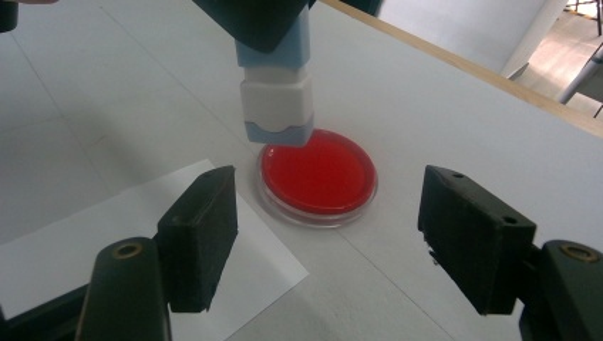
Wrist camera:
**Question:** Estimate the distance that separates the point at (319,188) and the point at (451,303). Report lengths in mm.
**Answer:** I'd say 95 mm.

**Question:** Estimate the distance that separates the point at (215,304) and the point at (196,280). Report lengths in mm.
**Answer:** I'd say 90 mm.

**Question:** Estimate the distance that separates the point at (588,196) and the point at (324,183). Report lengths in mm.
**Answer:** I'd say 215 mm.

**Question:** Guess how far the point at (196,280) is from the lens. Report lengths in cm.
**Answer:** Around 6.8 cm.

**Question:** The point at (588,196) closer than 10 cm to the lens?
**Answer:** No

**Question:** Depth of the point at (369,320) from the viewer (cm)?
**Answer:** Approximately 15.2 cm.

